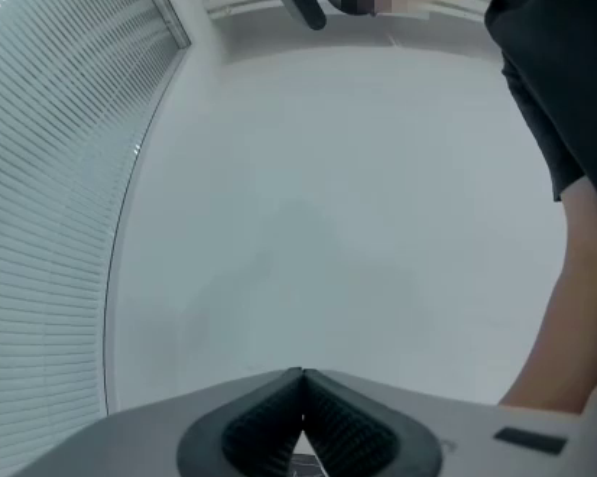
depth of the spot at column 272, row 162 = 81.7cm
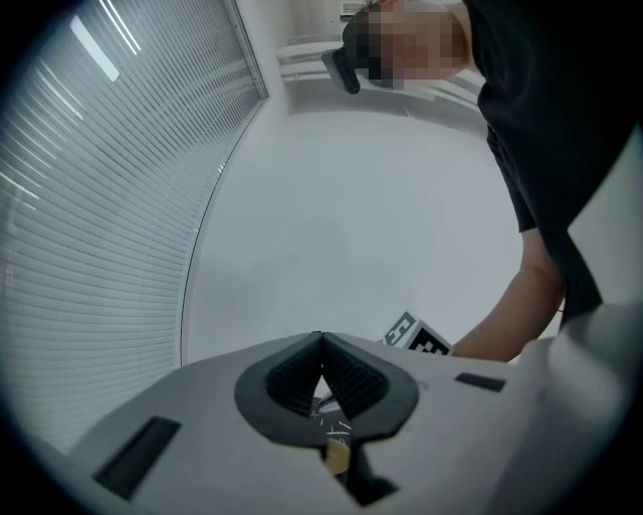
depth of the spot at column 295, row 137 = 88.3cm
